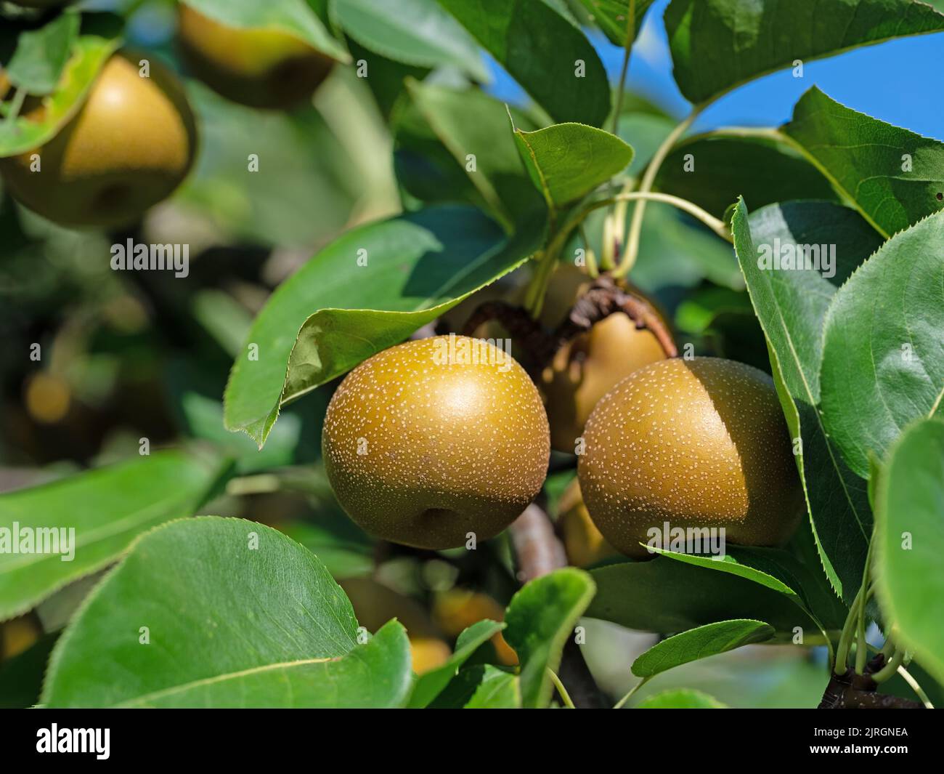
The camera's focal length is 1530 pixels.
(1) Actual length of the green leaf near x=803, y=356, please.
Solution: 5.2in
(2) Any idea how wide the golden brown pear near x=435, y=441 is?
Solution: 2.8in
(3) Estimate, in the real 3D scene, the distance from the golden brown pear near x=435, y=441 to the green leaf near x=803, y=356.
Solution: 5.2in
